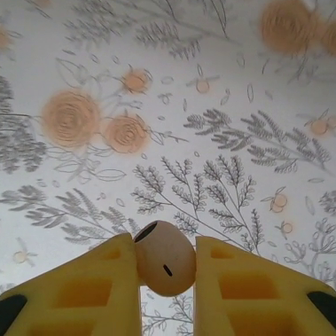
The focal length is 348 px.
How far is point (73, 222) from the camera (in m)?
0.25
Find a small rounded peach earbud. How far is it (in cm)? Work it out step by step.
Pixel: (165, 259)
Endpoints: (160, 220), (171, 296)
Size in the image = sqrt((171 - 160)**2 + (296 - 220)**2) = 77 px
Real size ~ 1.8 cm
Distance = focal length * real size / size in the image = 348 * 1.8 / 77 = 8.1 cm
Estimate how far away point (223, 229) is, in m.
0.25
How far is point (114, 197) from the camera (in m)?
0.25
